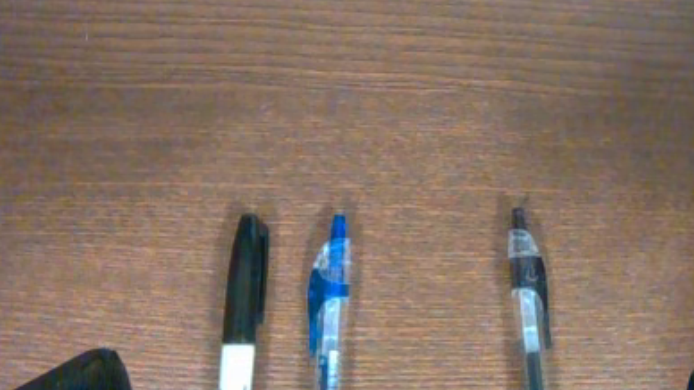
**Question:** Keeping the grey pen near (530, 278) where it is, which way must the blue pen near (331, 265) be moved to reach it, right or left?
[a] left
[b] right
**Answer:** b

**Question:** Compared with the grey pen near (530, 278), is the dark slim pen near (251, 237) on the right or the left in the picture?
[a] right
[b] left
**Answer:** b

